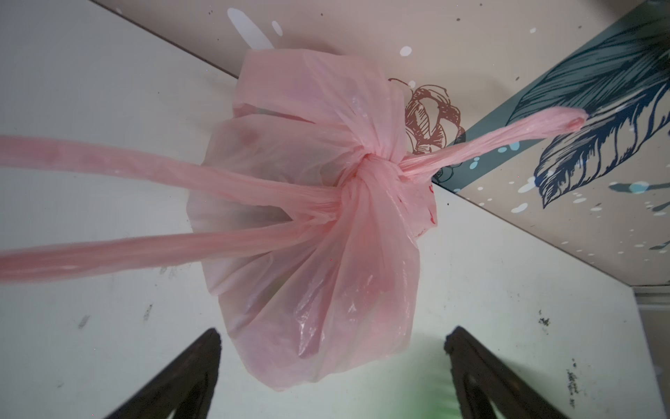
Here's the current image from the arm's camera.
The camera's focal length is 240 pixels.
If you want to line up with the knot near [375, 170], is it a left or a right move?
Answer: right
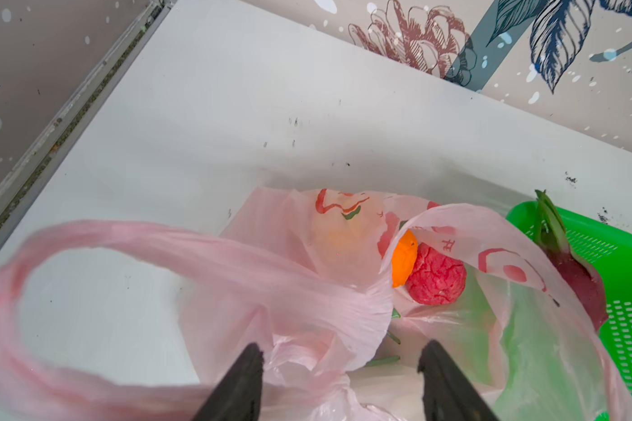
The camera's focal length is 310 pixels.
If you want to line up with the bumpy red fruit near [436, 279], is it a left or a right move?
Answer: right
